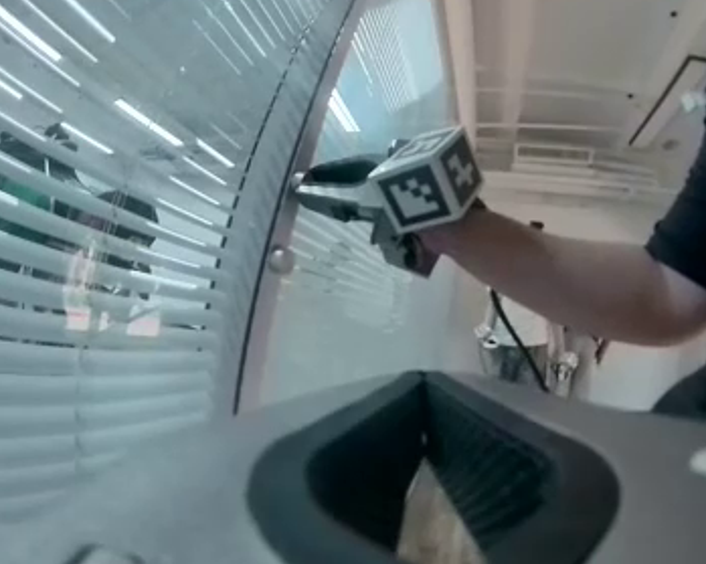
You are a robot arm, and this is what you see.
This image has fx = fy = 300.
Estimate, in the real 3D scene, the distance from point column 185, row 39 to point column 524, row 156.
366.6 cm
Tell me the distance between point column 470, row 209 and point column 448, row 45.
148.0 cm
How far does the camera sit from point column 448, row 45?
118.9 cm
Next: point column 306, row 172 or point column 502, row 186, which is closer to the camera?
Point column 306, row 172
